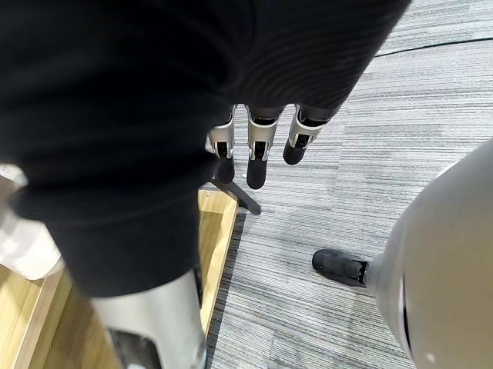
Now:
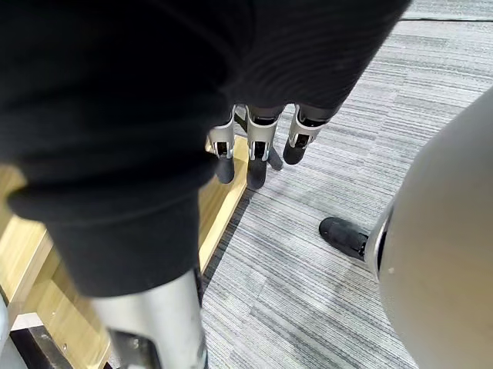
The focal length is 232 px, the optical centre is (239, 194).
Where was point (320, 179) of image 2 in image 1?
[299, 214]
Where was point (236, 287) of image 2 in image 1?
[245, 349]
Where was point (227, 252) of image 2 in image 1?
[226, 312]
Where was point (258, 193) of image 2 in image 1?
[244, 240]
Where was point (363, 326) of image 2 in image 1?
[387, 359]
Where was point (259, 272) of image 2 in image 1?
[265, 326]
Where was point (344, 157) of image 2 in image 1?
[315, 190]
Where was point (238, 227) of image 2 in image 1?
[232, 281]
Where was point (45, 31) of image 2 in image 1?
on the gripper
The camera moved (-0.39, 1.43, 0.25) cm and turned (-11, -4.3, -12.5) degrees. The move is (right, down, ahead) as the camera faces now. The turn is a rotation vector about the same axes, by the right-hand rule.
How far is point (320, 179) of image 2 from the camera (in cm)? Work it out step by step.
Match in image 1: (299, 214)
Lens distortion: small
Corrected for the turn = (299, 214) rotated by (11, 4.3, 12.5) degrees = (317, 184)
Disparity in y = 184 − 179 = 5 px, too small to triangulate
Depth by eye ≈ 58.0 cm
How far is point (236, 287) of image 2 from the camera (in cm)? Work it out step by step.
Match in image 1: (245, 349)
Lens distortion: small
Corrected for the turn = (245, 349) rotated by (11, 4.3, 12.5) degrees = (235, 291)
Disparity in y = 291 − 287 = 4 px, too small to triangulate
Depth by eye ≈ 60.2 cm
